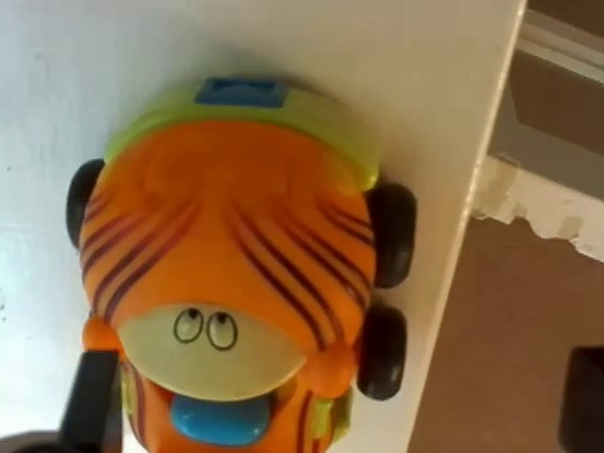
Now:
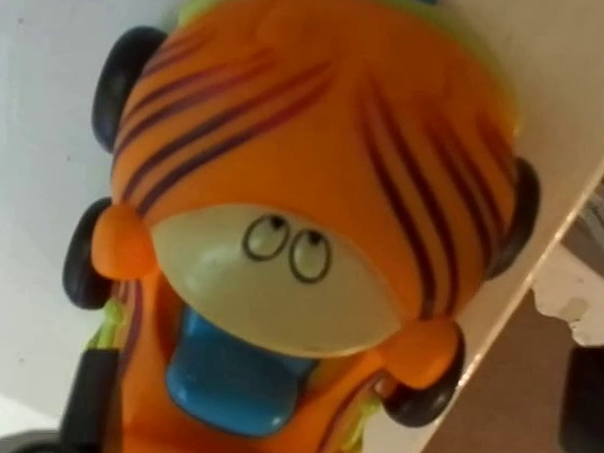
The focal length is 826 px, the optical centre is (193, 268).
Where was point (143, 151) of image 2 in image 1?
[95, 279]
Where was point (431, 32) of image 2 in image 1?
[273, 139]
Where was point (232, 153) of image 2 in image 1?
[150, 271]
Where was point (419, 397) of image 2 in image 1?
[376, 378]
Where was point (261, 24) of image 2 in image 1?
[147, 173]
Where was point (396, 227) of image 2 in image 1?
[276, 295]
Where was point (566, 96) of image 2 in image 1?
[424, 125]
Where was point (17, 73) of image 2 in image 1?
[20, 204]
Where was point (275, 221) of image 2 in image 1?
[192, 312]
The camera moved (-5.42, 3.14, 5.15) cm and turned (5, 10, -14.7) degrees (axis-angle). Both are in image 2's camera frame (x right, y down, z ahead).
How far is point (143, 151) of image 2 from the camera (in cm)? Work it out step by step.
Same point in image 1: (95, 279)
Lens distortion: small
Without the rotation = (95, 279) rotated by (-5, -10, 14.7) degrees = (-64, 307)
Disparity in x = -64 - 143 = -207 px
Pixels from centre = -64 - 193 = -257 px
Depth = (focal length * move right - pixels from centre * move ahead) / disparity = (826 * (-5.42) - (-257) * 5.15) / (-207) = (-4476.92 - (-1323.55)) / (-207) = -3153.37 / (-207) = 15.2 cm
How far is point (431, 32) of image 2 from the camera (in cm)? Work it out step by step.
Same point in image 1: (273, 139)
Lens distortion: small
Without the rotation = (273, 139) rotated by (-5, -10, 14.7) degrees = (150, 218)
Disparity in x = 150 - 431 = -281 px
Pixels from centre = 150 - 193 = -43 px
Depth = (focal length * move right - pixels from centre * move ahead) / disparity = (826 * (-5.42) - (-43) * 5.15) / (-281) = (-4476.92 - (-221.45)) / (-281) = -4255.47 / (-281) = 15.1 cm
